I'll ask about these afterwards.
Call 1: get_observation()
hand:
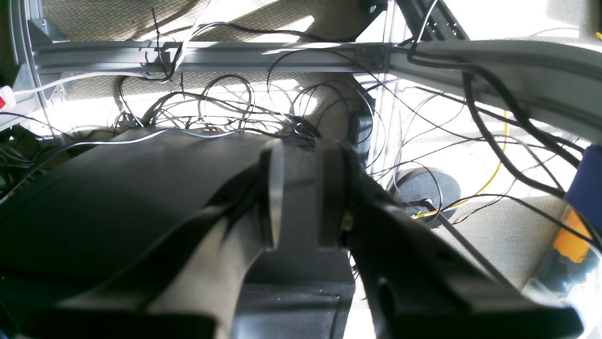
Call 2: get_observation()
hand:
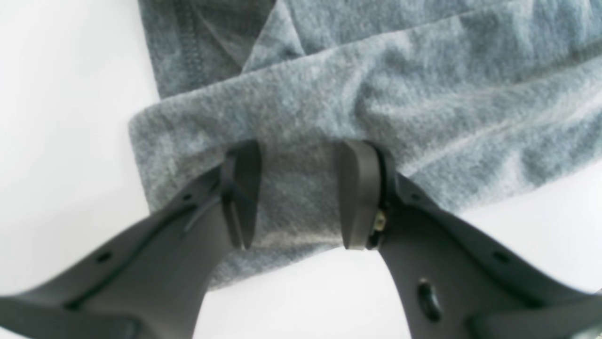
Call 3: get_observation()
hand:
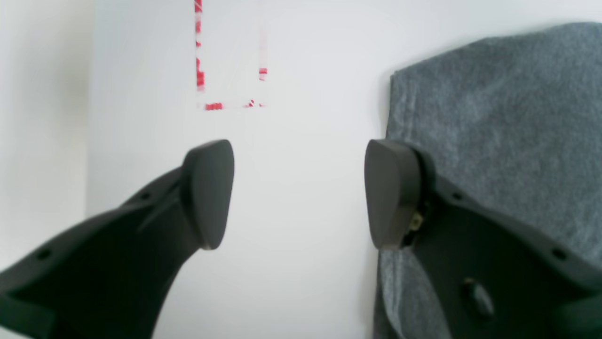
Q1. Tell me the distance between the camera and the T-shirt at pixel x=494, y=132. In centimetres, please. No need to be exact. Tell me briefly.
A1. 24 centimetres.

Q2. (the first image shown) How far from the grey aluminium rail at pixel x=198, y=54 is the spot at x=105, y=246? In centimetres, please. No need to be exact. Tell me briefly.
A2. Estimated: 45 centimetres.

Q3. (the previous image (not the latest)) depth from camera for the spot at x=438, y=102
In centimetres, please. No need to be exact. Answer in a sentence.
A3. It's roughly 10 centimetres from the lens.

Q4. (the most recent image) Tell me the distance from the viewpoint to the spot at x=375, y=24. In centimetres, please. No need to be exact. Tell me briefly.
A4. Estimated at 27 centimetres.

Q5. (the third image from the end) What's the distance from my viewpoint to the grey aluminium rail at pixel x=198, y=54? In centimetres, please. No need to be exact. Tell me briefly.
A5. Around 57 centimetres.

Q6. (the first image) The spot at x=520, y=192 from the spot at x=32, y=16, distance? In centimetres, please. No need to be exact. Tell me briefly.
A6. Around 141 centimetres, point to point.

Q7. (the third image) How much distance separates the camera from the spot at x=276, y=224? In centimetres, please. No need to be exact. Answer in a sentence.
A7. It's 27 centimetres away.

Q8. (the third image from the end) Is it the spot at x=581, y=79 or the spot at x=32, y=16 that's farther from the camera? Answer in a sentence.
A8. My answer is the spot at x=32, y=16.

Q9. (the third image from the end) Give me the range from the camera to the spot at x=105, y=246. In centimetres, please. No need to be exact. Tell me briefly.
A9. Estimated at 28 centimetres.

